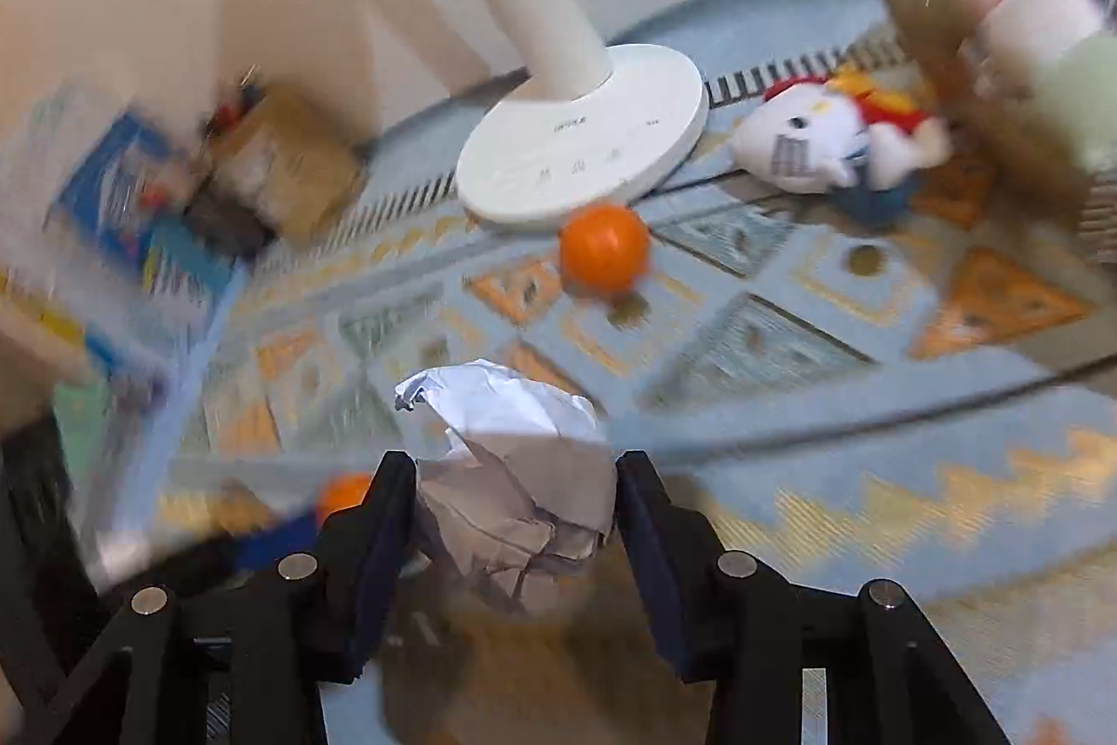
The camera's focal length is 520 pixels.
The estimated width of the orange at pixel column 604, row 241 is 36 millimeters.
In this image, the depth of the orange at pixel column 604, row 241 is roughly 198 millimeters.
